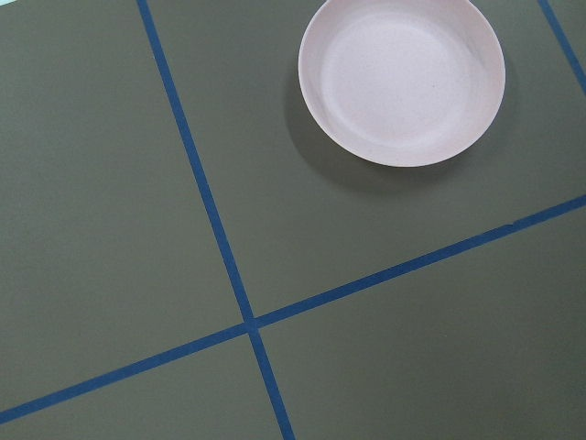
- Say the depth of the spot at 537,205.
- about 0.419 m
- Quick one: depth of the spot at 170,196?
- about 0.418 m
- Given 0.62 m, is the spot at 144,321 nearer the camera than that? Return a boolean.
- true
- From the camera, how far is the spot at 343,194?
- about 0.419 m
